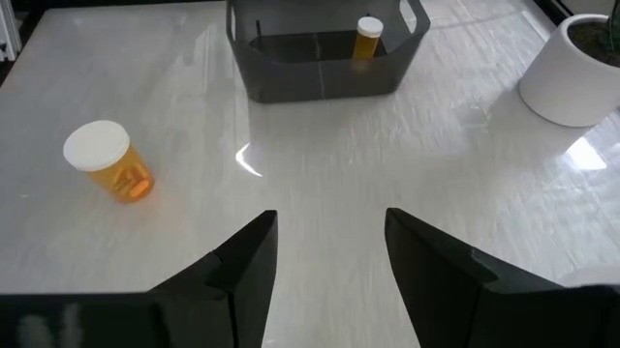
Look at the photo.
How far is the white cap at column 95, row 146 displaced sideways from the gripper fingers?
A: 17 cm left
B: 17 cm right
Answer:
A
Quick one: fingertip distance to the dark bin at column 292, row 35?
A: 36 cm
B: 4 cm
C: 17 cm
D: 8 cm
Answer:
A
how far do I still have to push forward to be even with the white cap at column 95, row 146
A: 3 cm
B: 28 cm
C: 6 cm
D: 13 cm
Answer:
D
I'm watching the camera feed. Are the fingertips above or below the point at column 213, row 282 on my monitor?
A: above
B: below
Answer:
A
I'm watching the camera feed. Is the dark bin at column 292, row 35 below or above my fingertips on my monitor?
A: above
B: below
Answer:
A
